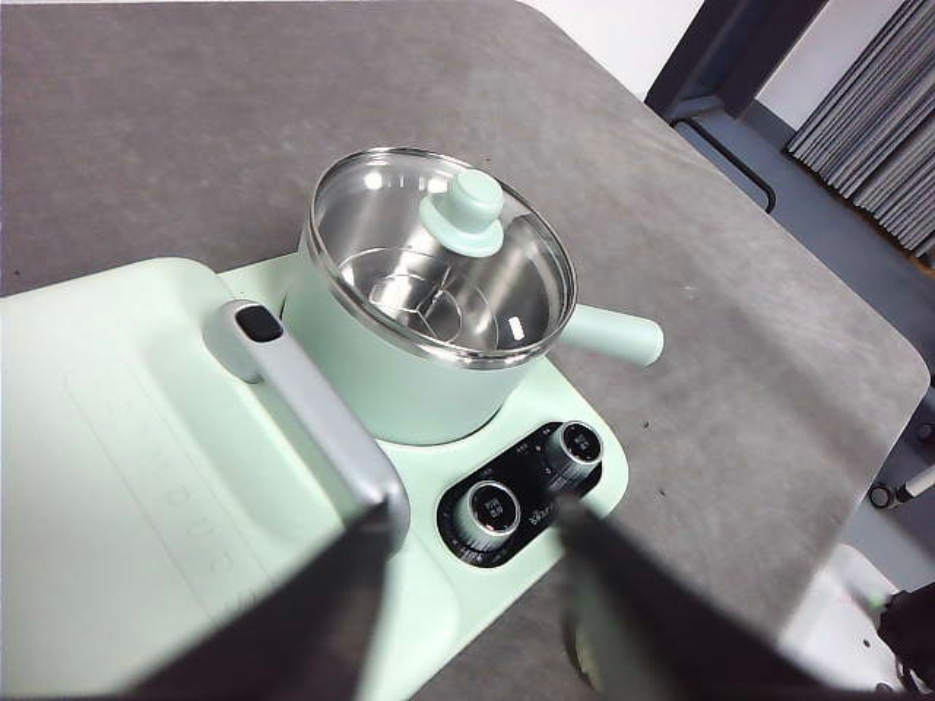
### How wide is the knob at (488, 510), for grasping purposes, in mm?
Roughly 37 millimeters.

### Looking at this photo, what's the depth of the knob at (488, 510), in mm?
The depth is 355 millimeters.

